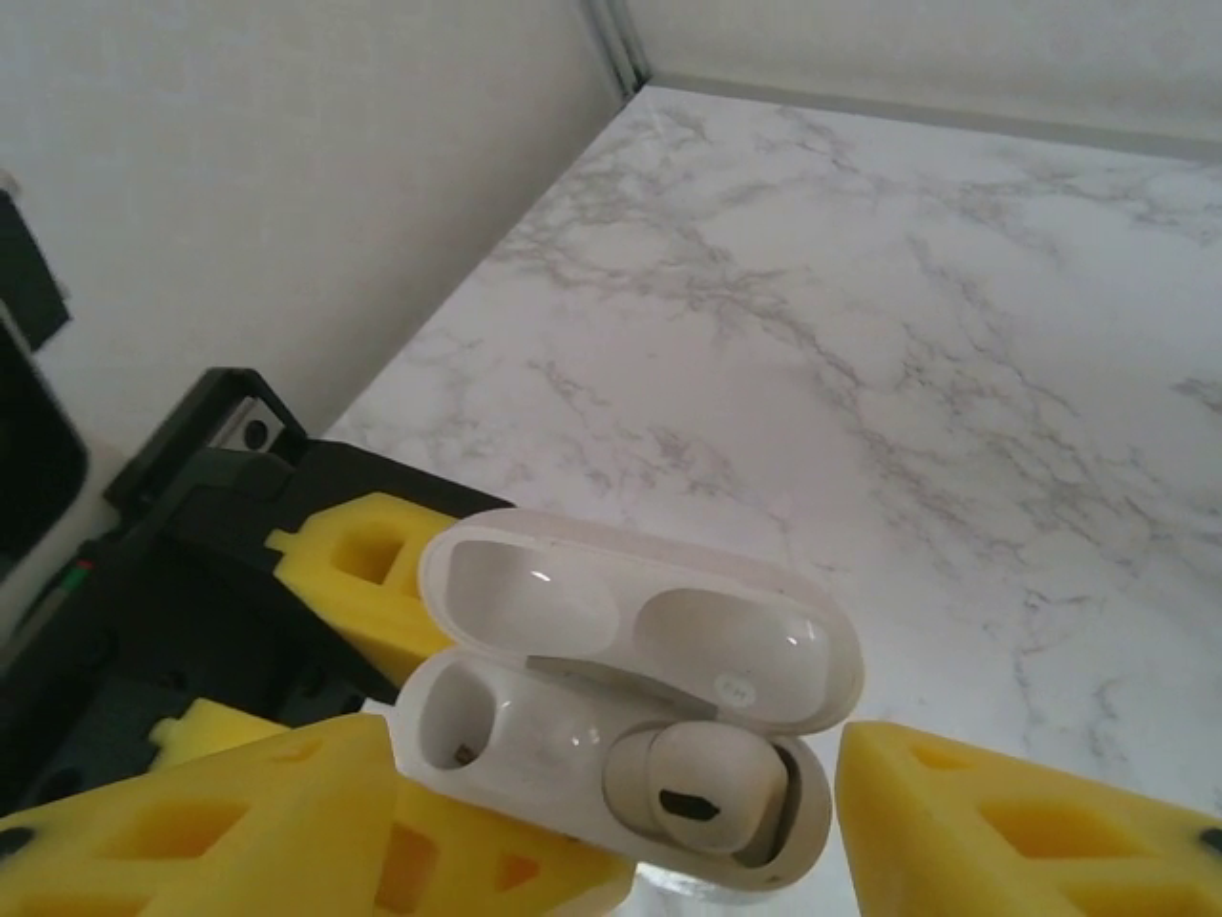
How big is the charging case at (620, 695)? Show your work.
Real span ≈ 5.2 cm
Edges: (438, 654), (799, 736)
Span in the image = √((799 - 438)² + (736 - 654)²) = 370 px
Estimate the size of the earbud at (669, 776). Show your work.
Real span ≈ 2.2 cm
Edges: (608, 761), (784, 806)
Span in the image = √((784 - 608)² + (806 - 761)²) = 182 px
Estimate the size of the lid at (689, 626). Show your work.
Real span ≈ 6.0 cm
Edges: (425, 551), (862, 675)
Span in the image = √((862 - 425)² + (675 - 551)²) = 454 px
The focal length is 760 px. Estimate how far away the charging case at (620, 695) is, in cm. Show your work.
Depth = focal length · real span / span in the image = 760 · 5.2 / 370 = 10.7 cm
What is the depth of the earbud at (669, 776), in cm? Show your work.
Depth = focal length · real span / span in the image = 760 · 2.2 / 182 = 9.2 cm
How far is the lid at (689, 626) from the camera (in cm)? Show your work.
Depth = focal length · real span / span in the image = 760 · 6.0 / 454 = 10.0 cm
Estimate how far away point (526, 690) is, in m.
0.106
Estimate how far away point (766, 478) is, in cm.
48.2
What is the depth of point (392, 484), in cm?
12.6
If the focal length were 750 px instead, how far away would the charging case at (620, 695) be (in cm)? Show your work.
Depth = focal length · real span / span in the image = 750 · 5.2 / 370 = 10.5 cm
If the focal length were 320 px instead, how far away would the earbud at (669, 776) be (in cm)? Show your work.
Depth = focal length · real span / span in the image = 320 · 2.2 / 182 = 3.9 cm
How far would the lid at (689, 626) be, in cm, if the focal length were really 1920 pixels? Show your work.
Depth = focal length · real span / span in the image = 1920 · 6.0 / 454 = 25.4 cm
